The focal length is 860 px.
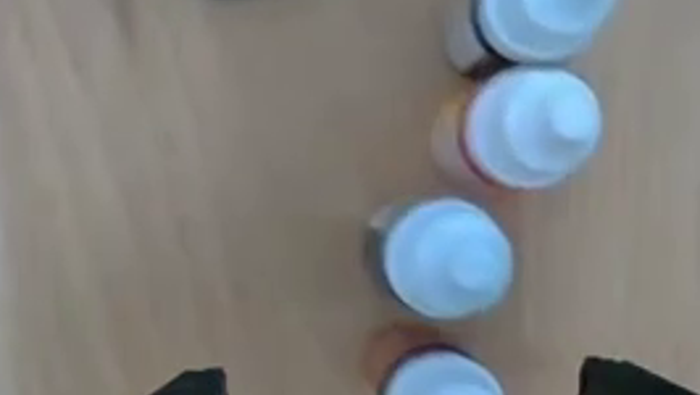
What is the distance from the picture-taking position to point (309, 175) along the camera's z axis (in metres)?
0.15

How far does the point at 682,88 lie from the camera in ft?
0.53

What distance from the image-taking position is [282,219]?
6.07 inches

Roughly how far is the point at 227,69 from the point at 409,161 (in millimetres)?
37

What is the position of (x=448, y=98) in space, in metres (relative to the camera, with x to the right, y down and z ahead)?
(0.018, -0.018, 0.157)

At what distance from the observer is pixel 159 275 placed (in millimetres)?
152

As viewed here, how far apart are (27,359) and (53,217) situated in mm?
26

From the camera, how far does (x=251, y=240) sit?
0.504ft

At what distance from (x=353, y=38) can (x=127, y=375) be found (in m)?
0.07

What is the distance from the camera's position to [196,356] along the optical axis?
0.15m

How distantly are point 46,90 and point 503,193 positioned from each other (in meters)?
0.08

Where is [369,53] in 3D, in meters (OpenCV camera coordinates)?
(0.003, -0.026, 0.156)

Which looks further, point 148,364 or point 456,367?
point 148,364

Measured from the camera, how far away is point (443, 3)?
0.516 ft

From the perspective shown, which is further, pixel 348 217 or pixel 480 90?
pixel 348 217

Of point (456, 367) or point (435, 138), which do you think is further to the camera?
point (435, 138)

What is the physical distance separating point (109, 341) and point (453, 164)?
6.8 centimetres

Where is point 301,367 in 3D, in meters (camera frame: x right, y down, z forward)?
(-0.009, 0.031, 0.155)

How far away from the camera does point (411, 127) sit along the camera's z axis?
157 millimetres

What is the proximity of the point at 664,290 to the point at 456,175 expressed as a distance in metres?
0.05

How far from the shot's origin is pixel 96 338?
15.0 cm
